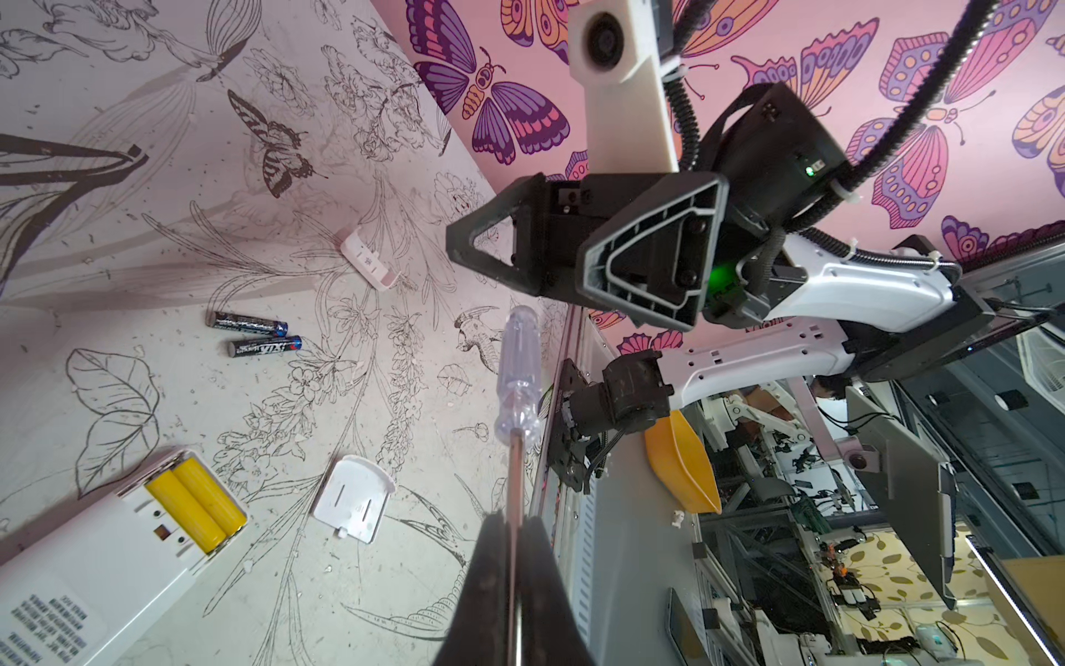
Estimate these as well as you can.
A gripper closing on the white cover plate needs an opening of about 47 millimeters.
